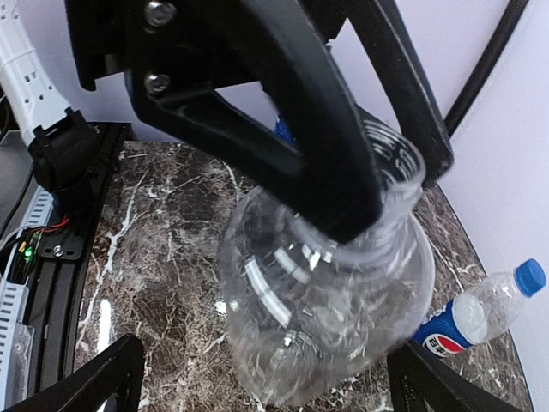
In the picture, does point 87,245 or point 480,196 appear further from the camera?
point 480,196

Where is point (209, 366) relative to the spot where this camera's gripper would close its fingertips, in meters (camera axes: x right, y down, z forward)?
(-0.064, 0.127, 0.200)

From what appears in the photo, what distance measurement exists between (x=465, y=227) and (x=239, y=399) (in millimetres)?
601

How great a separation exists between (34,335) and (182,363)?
0.613 ft

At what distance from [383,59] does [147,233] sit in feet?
1.263

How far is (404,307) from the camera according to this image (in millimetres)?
77

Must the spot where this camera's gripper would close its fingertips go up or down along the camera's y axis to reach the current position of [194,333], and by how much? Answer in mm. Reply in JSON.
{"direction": "down", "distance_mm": 96}

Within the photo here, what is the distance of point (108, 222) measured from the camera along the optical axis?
0.381m

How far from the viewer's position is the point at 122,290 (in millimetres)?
325

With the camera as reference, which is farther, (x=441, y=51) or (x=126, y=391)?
(x=441, y=51)

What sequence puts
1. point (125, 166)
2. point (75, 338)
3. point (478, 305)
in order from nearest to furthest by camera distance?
1. point (478, 305)
2. point (75, 338)
3. point (125, 166)

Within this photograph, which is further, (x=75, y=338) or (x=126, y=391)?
(x=75, y=338)

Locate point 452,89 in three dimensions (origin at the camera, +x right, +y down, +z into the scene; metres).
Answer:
(0.434, -0.273, 0.555)

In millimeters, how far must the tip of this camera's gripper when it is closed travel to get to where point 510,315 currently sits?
244

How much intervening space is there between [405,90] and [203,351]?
0.327 m

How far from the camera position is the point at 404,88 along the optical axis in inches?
2.54

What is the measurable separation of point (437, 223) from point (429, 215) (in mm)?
25

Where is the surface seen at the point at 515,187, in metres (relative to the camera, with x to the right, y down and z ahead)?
(0.506, -0.039, 0.447)

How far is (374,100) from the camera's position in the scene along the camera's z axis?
1.832ft

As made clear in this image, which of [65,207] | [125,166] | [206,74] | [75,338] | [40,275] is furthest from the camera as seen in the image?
[125,166]

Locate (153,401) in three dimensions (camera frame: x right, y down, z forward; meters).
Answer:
(-0.121, 0.208, 0.252)

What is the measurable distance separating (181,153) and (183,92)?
0.458 meters

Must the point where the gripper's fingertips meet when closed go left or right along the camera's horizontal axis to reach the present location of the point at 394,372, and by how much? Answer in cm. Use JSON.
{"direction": "right", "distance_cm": 4.6}

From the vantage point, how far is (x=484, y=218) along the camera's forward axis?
0.526 meters

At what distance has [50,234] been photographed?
33.5cm

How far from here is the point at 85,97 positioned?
0.475m

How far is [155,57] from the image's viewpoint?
6.5cm
